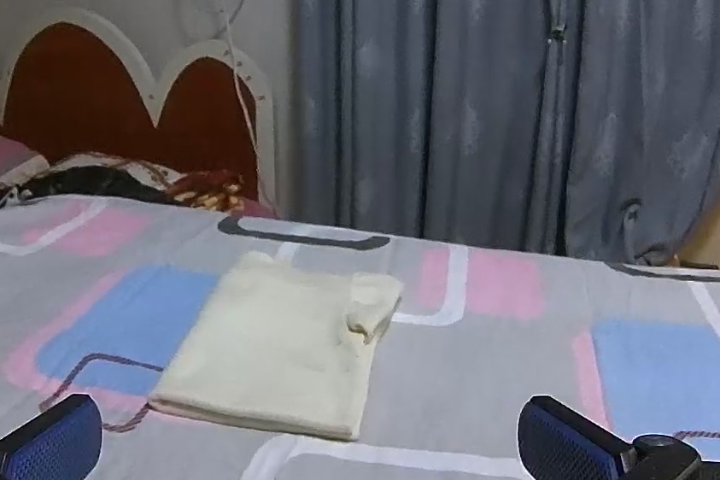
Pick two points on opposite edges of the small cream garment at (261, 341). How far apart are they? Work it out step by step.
True size ≈ 17.5 cm
Edge pixels: (191, 329), (372, 361)
Apparent size = √((372 - 191)² + (361 - 329)²) = 184 px
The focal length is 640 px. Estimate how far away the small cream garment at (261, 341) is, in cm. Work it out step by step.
Depth = focal length × true size / apparent size = 640 × 17.5 / 184 = 60.9 cm
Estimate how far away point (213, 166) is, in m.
1.82
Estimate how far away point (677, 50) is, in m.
1.30
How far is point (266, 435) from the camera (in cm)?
49.1
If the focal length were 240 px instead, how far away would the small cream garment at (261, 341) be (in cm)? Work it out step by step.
Depth = focal length × true size / apparent size = 240 × 17.5 / 184 = 22.8 cm
